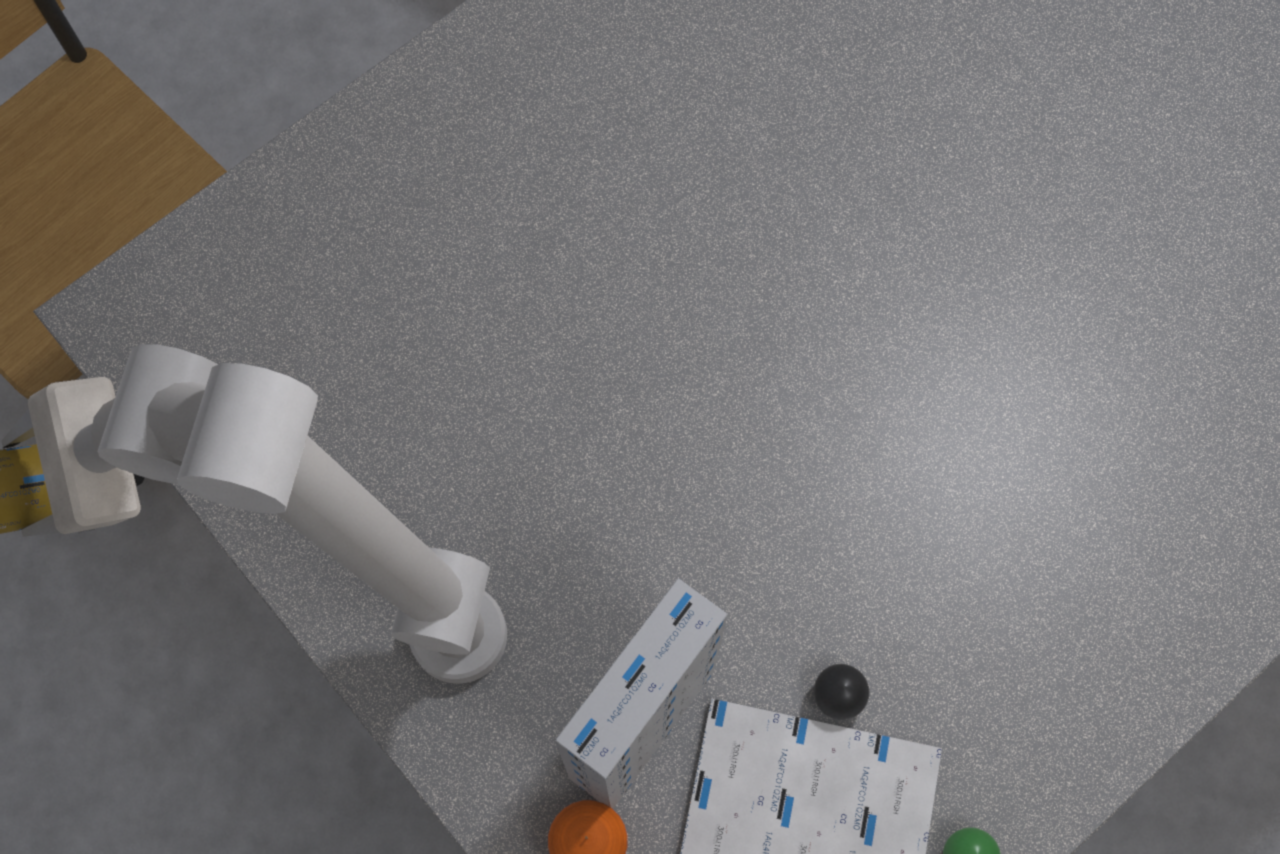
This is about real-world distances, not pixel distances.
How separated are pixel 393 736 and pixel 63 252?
42.64 inches

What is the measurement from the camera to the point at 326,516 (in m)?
1.203

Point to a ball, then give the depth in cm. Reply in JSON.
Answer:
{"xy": [841, 691], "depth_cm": 160.9}

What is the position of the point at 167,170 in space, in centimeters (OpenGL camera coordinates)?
(-70.6, 38.3, -239.6)

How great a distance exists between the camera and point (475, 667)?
1.639 m

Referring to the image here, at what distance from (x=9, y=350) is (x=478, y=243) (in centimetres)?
86.8

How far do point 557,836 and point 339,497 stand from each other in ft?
1.686

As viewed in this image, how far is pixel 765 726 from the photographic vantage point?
1.639m

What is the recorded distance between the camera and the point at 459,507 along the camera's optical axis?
1730 millimetres

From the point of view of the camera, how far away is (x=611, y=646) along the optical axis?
1.681 m

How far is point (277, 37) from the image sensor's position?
2999 mm

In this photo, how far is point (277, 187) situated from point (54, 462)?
63.9cm

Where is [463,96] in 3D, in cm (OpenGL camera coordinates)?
(-20.8, 39.0, -189.2)

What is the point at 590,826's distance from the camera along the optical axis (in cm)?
155.2

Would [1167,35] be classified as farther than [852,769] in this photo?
Yes

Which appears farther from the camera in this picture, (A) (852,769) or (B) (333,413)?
(B) (333,413)

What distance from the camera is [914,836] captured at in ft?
5.262

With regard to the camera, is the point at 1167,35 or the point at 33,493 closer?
the point at 33,493
